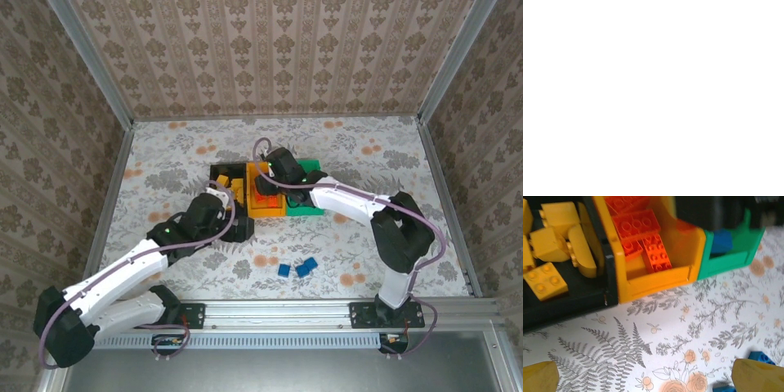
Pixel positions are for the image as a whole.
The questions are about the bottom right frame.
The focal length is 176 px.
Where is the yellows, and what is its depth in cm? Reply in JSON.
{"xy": [544, 280], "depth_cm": 18.4}
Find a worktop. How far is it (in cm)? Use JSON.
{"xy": [631, 344], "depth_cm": 23.5}
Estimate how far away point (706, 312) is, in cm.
28.3
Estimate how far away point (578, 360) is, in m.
0.211
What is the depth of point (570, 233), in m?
0.215
